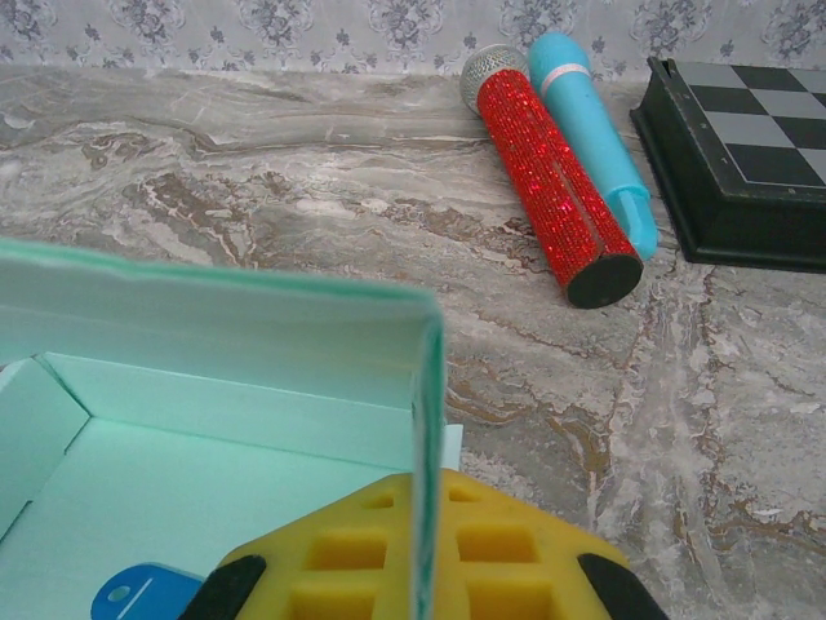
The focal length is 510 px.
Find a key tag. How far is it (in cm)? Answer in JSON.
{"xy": [147, 590], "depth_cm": 16.1}
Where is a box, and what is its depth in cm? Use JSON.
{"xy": [187, 407], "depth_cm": 18.4}
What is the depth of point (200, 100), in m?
0.40
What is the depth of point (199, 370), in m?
0.16
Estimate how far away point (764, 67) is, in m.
0.36
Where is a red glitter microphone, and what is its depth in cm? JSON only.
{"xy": [595, 264], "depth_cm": 22.7}
